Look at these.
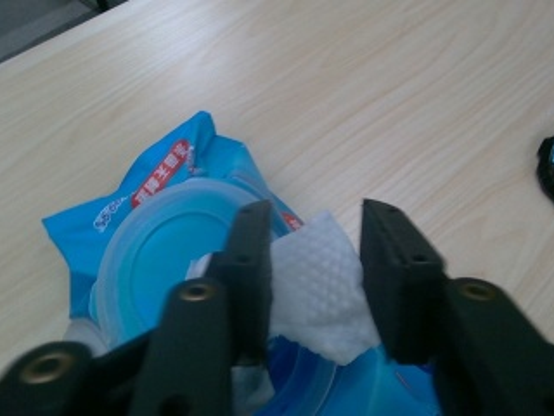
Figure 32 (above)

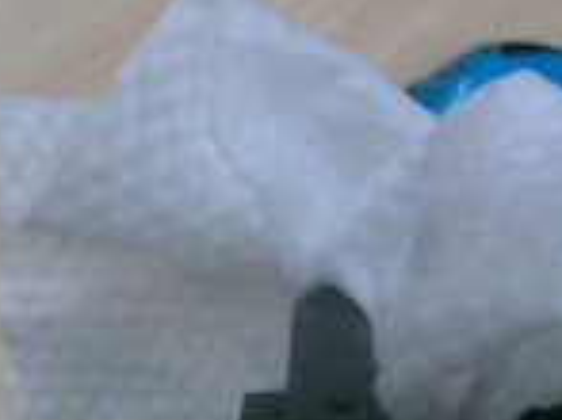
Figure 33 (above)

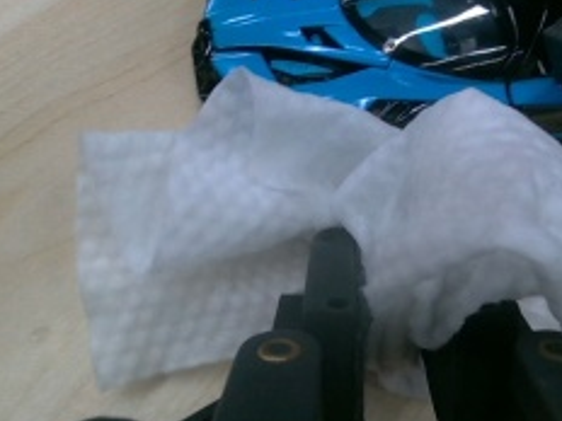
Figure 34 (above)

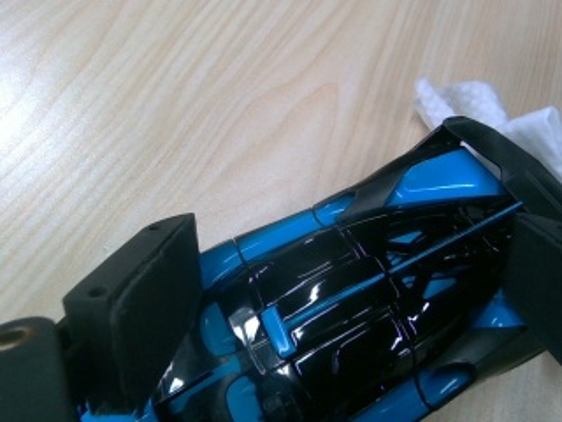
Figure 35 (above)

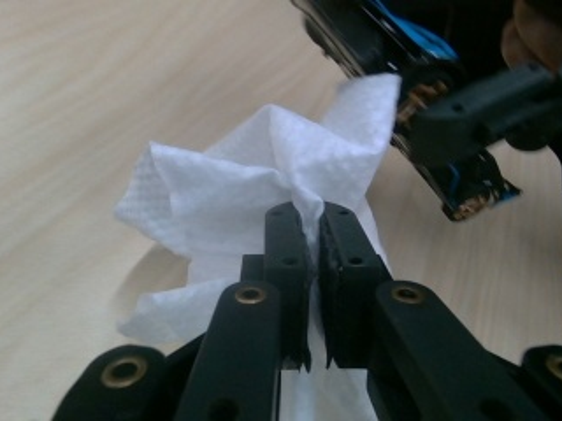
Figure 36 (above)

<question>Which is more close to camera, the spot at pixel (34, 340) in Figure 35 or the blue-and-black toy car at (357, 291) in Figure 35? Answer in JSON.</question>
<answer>{"result": "spot at pixel (34, 340) in Figure 35"}</answer>
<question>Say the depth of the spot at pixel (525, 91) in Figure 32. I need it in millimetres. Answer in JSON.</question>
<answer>{"result_mm": 278}</answer>
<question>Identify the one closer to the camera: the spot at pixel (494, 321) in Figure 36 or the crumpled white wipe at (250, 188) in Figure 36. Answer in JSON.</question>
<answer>{"result": "crumpled white wipe at (250, 188) in Figure 36"}</answer>
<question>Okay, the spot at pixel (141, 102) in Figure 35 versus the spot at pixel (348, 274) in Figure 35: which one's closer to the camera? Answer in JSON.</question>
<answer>{"result": "spot at pixel (348, 274) in Figure 35"}</answer>
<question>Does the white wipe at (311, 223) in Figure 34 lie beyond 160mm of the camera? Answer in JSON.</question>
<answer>{"result": false}</answer>
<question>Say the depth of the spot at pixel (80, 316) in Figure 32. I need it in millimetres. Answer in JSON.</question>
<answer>{"result_mm": 177}</answer>
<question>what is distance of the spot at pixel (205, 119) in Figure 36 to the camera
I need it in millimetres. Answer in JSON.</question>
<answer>{"result_mm": 250}</answer>
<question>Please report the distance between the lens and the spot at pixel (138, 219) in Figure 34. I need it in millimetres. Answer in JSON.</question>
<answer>{"result_mm": 92}</answer>
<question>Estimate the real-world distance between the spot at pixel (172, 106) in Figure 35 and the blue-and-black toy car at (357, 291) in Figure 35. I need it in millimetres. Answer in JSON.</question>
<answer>{"result_mm": 119}</answer>
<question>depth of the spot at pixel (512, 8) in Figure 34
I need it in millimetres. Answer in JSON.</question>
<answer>{"result_mm": 108}</answer>
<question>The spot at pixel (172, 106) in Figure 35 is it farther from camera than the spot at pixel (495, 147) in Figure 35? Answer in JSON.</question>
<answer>{"result": true}</answer>
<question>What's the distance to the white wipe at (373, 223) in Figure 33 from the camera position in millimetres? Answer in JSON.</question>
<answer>{"result_mm": 92}</answer>
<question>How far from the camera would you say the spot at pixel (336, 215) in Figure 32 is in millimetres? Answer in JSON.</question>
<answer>{"result_mm": 236}</answer>
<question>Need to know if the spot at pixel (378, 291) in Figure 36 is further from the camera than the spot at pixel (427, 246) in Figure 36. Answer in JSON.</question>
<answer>{"result": false}</answer>
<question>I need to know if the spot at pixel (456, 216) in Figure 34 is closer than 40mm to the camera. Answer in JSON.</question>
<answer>{"result": false}</answer>
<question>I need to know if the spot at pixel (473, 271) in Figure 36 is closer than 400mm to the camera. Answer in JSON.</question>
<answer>{"result": true}</answer>
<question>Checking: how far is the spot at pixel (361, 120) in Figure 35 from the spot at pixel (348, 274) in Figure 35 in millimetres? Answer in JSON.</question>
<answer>{"result_mm": 89}</answer>
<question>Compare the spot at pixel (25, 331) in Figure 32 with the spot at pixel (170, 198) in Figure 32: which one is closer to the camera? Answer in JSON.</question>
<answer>{"result": "spot at pixel (170, 198) in Figure 32"}</answer>
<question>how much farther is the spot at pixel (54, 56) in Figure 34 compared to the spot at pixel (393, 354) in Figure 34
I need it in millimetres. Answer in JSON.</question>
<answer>{"result_mm": 54}</answer>
